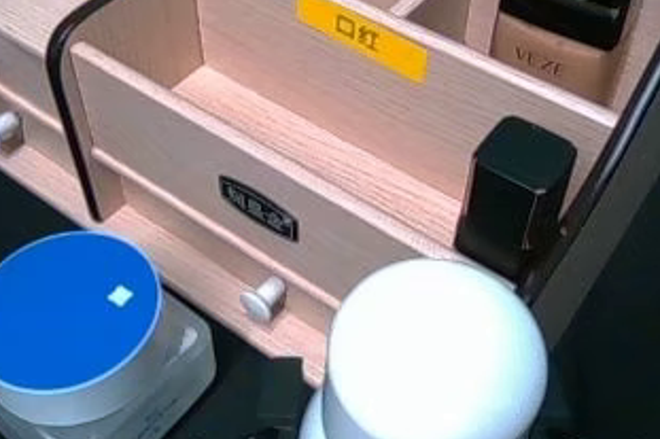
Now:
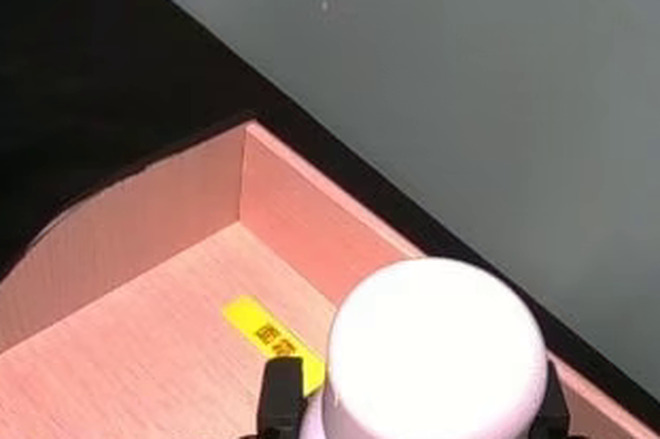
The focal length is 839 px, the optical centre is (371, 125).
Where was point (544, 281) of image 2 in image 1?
out of view
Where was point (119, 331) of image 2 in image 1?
out of view
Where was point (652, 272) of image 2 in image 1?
out of view
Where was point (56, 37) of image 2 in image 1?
out of view
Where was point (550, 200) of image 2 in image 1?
out of view
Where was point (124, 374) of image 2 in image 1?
out of view
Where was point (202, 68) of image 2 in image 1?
out of view
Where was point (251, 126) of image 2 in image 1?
out of view
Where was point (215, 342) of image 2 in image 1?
out of view
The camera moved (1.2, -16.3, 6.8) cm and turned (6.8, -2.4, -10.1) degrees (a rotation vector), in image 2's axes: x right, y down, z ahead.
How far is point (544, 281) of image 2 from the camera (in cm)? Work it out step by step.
Same point in image 1: out of view, so can't triangulate
Depth ≈ 46.9 cm
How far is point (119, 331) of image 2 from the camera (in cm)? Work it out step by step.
Same point in image 1: out of view, so can't triangulate
Depth ≈ 30.9 cm
